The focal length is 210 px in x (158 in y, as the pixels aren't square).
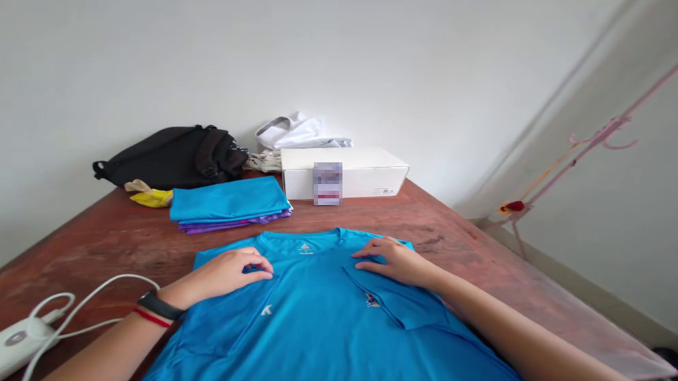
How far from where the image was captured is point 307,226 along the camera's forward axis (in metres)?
0.48

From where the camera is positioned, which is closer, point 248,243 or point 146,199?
point 248,243

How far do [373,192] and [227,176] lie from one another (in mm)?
427

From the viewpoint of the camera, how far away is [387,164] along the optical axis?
623 mm

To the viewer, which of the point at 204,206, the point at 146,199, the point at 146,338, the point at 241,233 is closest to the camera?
the point at 146,338

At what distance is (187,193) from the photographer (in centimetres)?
42.5

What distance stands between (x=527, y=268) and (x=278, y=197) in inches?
21.10

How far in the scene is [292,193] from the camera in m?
0.57

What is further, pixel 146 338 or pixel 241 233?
pixel 241 233

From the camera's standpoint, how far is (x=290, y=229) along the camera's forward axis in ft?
1.53

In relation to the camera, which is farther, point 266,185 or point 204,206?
point 266,185

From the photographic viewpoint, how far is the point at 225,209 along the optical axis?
41.2 centimetres

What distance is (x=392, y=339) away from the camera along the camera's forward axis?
0.901 feet

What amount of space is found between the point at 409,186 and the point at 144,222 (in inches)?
31.00

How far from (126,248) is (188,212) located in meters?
0.18

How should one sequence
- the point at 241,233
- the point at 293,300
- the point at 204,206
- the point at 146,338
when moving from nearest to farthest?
1. the point at 146,338
2. the point at 293,300
3. the point at 204,206
4. the point at 241,233

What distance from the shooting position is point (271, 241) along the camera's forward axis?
0.42 meters

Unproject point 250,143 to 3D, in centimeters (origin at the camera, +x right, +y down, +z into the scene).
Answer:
(-41.2, -28.9, 95.5)

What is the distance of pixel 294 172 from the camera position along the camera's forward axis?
0.54 m

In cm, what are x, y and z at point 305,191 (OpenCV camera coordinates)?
(-8.9, 0.3, 55.9)

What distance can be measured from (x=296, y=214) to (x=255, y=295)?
0.28 m

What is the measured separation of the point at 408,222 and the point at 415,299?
0.26 meters

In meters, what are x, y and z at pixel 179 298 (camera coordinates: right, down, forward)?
(-0.200, 0.180, 0.217)
